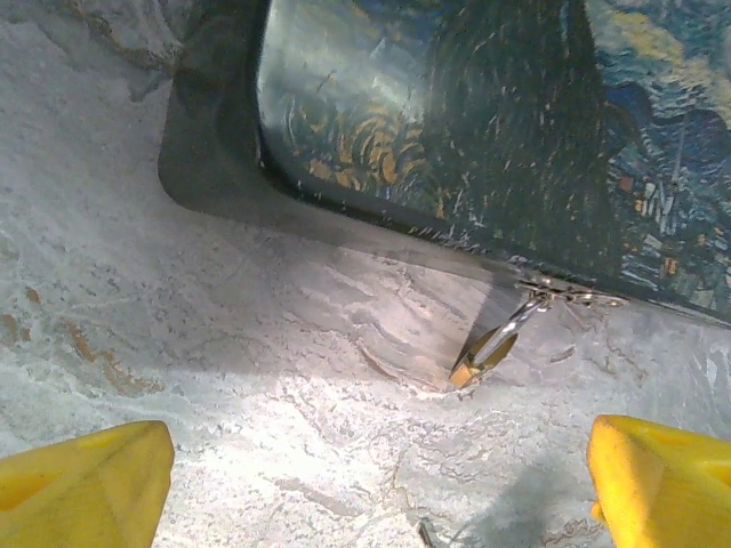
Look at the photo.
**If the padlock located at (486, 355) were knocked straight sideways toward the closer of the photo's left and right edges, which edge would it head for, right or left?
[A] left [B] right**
B

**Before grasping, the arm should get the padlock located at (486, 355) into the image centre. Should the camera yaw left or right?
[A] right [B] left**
A

